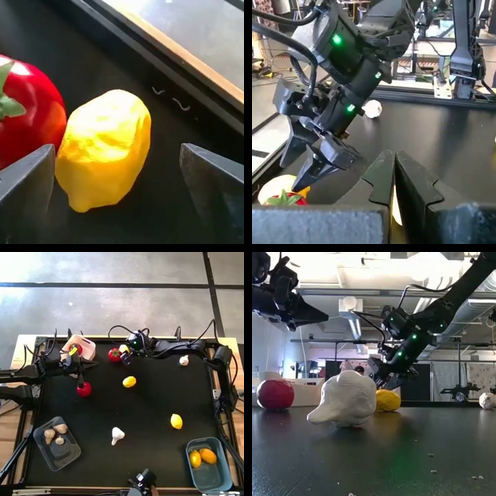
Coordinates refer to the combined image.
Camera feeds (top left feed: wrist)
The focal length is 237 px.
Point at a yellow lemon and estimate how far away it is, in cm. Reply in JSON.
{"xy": [103, 146], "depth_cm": 11.5}
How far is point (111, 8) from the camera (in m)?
0.19
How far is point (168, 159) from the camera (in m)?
0.16
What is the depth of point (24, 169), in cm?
7.7
